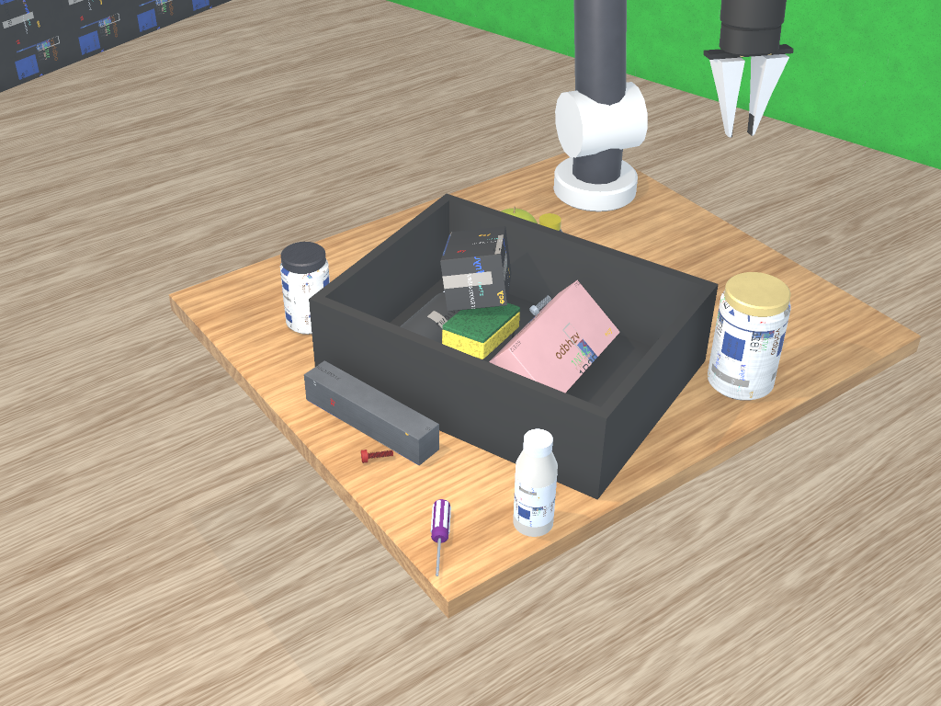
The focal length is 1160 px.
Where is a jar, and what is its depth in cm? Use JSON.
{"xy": [301, 281], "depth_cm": 147.4}
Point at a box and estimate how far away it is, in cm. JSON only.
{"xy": [560, 340], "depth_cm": 141.5}
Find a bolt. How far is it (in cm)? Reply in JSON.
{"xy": [371, 455], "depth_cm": 133.6}
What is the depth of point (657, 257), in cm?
168.8
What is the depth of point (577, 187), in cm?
177.8
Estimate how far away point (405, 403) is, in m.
1.393
